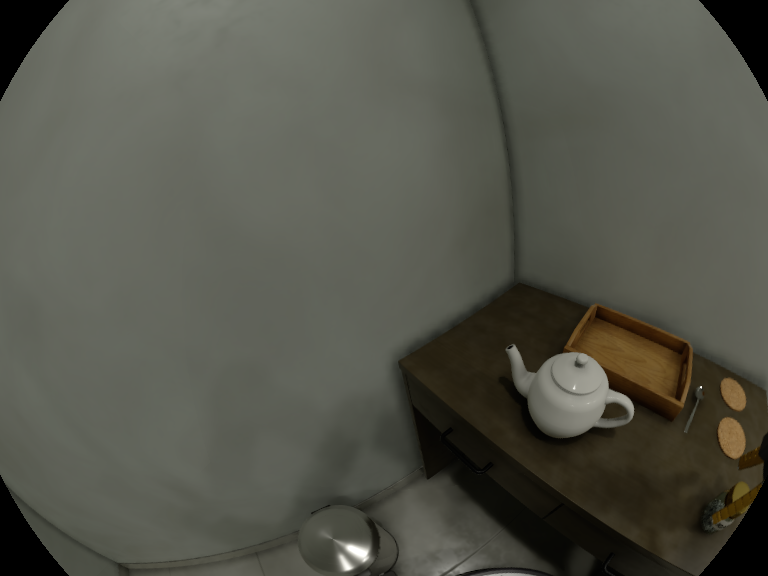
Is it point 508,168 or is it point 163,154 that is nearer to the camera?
point 163,154

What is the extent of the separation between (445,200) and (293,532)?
130.1 cm

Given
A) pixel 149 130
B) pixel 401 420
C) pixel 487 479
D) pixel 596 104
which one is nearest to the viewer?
pixel 149 130

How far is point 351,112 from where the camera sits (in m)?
0.389

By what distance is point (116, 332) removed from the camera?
27.2 cm

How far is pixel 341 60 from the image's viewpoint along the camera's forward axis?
0.340 metres

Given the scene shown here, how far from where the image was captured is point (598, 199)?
450 mm

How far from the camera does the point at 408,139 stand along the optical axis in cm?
46.3

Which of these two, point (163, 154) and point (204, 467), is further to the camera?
point (204, 467)

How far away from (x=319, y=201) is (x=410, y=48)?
16.28 inches

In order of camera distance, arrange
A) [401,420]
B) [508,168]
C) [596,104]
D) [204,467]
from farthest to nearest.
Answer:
[401,420] > [508,168] > [204,467] > [596,104]

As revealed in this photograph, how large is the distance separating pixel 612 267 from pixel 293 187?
0.752 metres

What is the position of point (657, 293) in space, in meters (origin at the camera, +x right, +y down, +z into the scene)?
(0.667, 0.013, 0.371)

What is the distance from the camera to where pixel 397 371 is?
0.637m

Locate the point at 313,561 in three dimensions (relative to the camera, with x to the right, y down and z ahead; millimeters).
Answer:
(-193, 748, 395)

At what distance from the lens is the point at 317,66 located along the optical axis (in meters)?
0.326

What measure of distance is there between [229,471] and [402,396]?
52.8 centimetres

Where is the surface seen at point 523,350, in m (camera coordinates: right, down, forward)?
(0.316, 0.141, 0.512)

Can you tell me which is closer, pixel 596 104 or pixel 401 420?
pixel 596 104

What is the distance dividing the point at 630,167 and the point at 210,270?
0.870m

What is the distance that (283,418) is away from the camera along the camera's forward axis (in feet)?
1.645

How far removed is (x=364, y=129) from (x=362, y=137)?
1.7 centimetres

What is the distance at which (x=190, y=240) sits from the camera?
0.321 m
